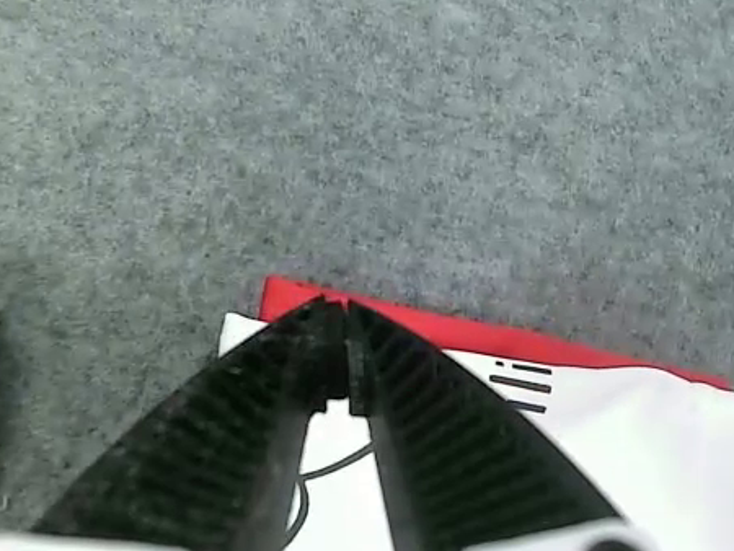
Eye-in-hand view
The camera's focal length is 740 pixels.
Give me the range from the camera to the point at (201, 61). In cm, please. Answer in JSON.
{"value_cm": 25.9}
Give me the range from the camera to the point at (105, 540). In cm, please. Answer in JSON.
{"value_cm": 8.3}
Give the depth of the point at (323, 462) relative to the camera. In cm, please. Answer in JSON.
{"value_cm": 22.7}
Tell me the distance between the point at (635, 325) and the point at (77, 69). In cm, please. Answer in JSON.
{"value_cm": 21.2}
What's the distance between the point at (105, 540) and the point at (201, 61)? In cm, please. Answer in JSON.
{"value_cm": 20.6}
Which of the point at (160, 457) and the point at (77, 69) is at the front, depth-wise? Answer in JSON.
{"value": "point at (160, 457)"}
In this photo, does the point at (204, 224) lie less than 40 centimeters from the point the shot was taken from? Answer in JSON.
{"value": true}
